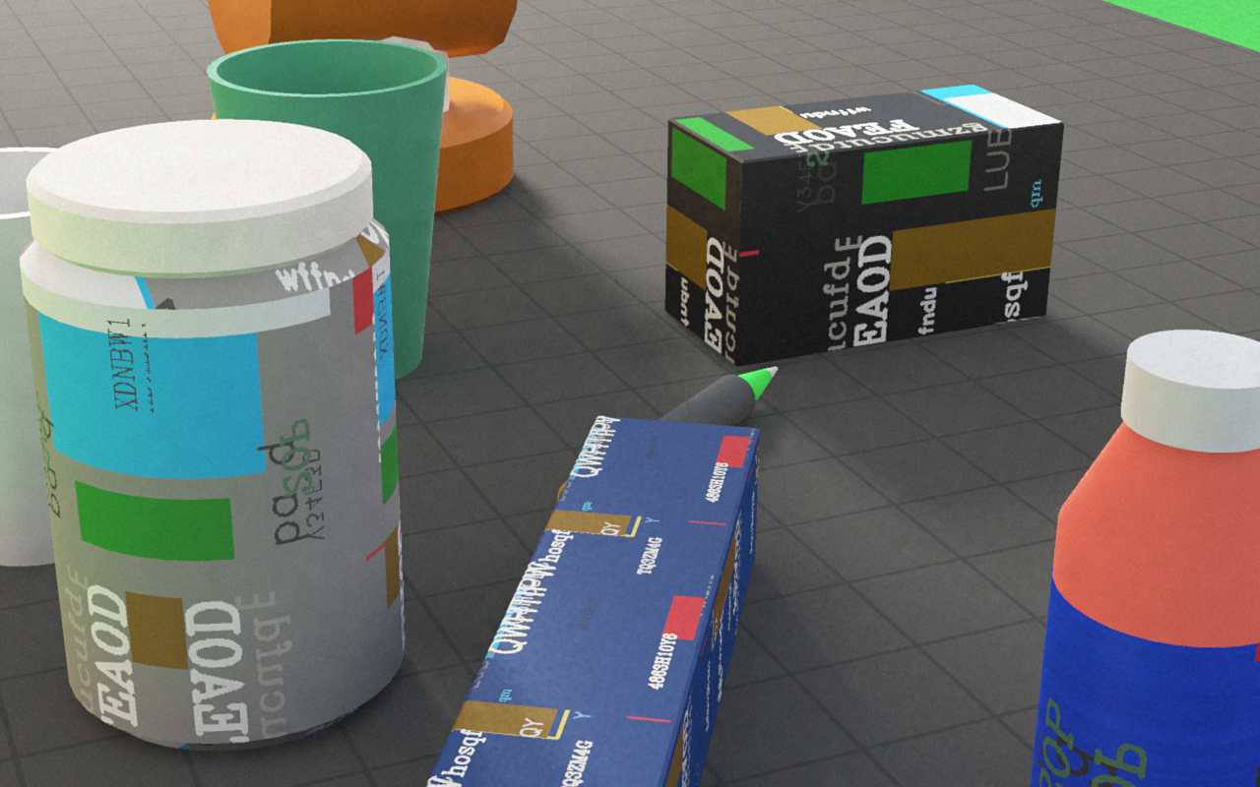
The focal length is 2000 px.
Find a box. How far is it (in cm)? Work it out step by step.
Position in the image: (858, 220)
Edge pixels: (666, 246), (1057, 203)
Span in pixels = √((1057 − 666)² + (246 − 203)²) = 393 px
Physical span ≈ 14.2 cm
Depth = focal length × physical span / span in pixels = 2000 × 14.2 / 393 = 72.3 cm
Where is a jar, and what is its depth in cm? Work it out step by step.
Position in the image: (218, 428)
Edge pixels: (196, 120), (235, 749)
Span in pixels = √((235 − 196)² + (749 − 120)²) = 630 px
Physical span ≈ 15.0 cm
Depth = focal length × physical span / span in pixels = 2000 × 15.0 / 630 = 47.6 cm
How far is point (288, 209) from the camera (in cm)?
42.8
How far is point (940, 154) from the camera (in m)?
0.70
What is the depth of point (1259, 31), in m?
4.40
